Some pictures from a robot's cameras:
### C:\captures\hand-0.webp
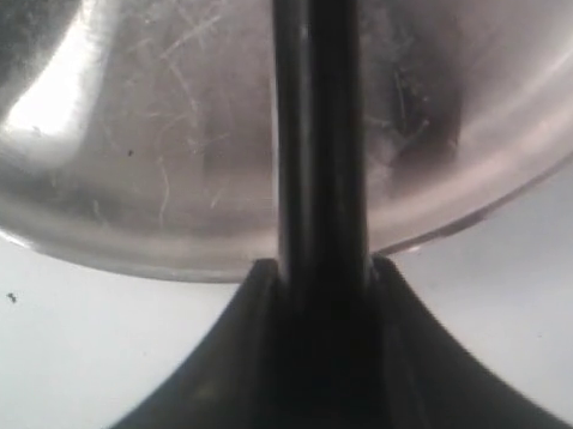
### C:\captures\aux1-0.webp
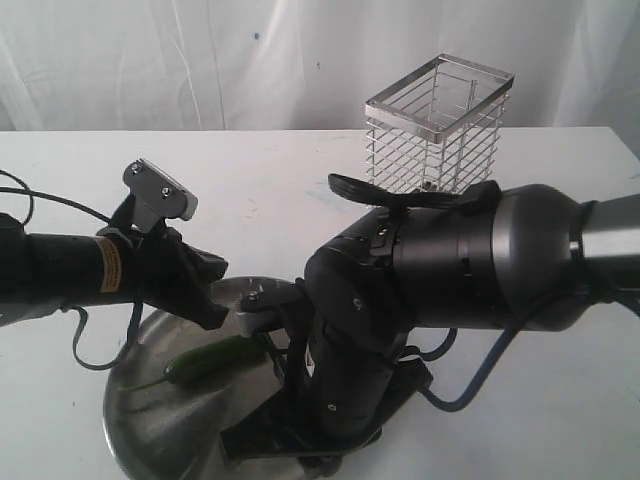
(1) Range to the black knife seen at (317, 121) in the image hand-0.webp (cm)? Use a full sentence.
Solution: The distance from the camera to the black knife seen at (317, 121) in the image hand-0.webp is 9.9 centimetres.
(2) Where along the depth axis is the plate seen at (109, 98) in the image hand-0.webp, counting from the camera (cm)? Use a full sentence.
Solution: From where the picture was taken, the plate seen at (109, 98) in the image hand-0.webp is about 15.4 centimetres away.
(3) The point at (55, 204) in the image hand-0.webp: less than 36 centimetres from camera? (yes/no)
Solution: Yes
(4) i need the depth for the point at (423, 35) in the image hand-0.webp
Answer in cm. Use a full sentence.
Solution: The camera depth at the point at (423, 35) in the image hand-0.webp is 13.7 centimetres.
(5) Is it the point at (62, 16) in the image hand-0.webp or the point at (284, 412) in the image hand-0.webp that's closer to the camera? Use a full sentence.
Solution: Of the two, the point at (62, 16) in the image hand-0.webp and the point at (284, 412) in the image hand-0.webp, the one nearest the camera is the point at (284, 412) in the image hand-0.webp.
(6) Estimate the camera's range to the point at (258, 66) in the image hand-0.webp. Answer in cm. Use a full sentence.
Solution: The camera is separated from the point at (258, 66) in the image hand-0.webp by 14.5 centimetres.
